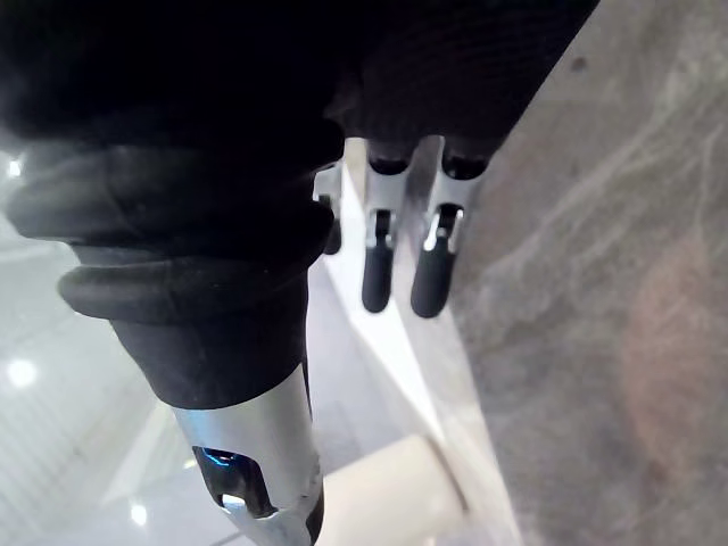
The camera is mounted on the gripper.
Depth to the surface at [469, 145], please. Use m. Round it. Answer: 0.08 m
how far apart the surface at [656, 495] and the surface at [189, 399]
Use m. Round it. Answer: 0.22 m
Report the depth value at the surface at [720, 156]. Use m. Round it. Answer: 0.11 m
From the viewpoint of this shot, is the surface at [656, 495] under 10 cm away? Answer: no
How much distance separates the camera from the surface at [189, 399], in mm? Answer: 67 mm
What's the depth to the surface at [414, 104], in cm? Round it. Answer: 7 cm
